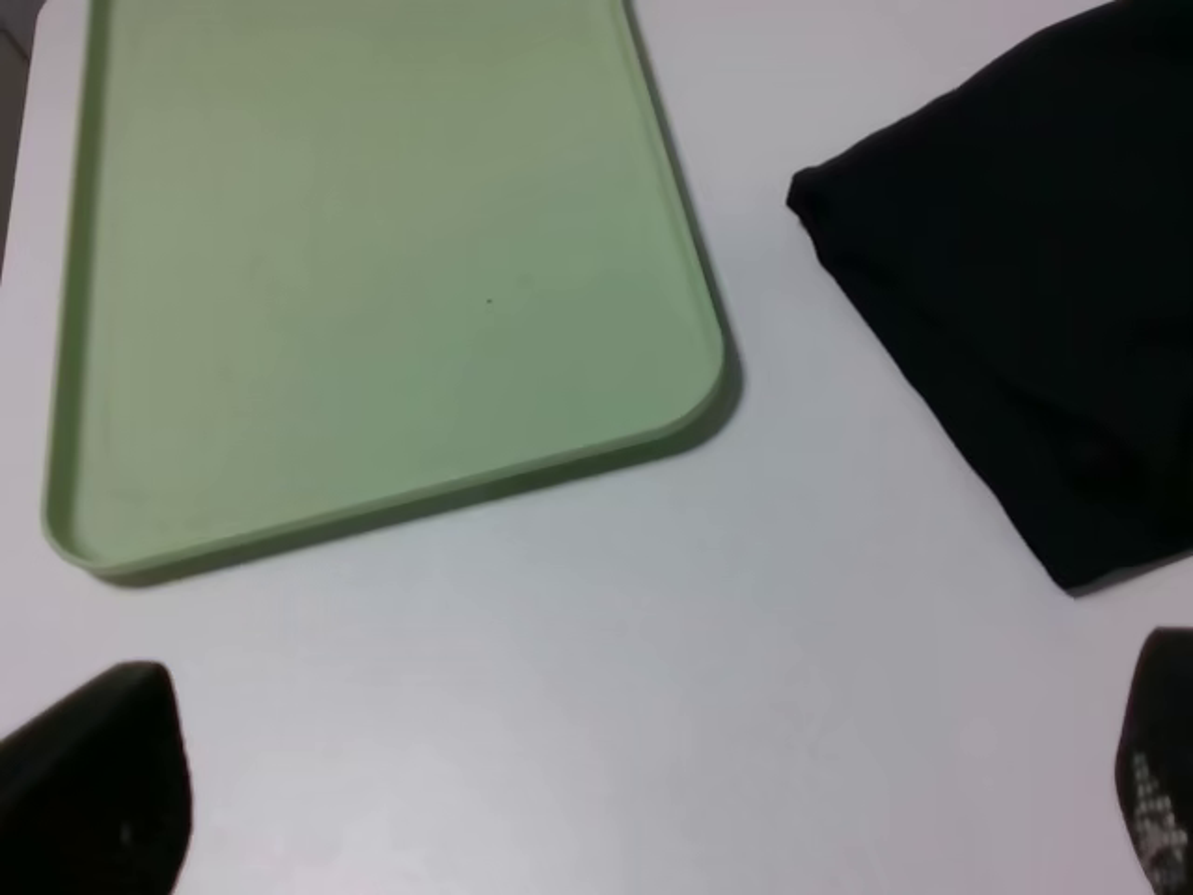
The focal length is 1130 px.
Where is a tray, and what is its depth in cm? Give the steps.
Position in the image: (375, 261)
Opposite edges: (66, 292), (714, 292)
Size in the image = 714 − 66 = 648 px
Physical size ≈ 27.7 cm
Depth = focal length × physical size ÷ size in the image = 1130 × 27.7 ÷ 648 = 48.3 cm
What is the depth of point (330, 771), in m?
0.373
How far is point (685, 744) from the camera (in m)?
0.358
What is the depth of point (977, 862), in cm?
32.8
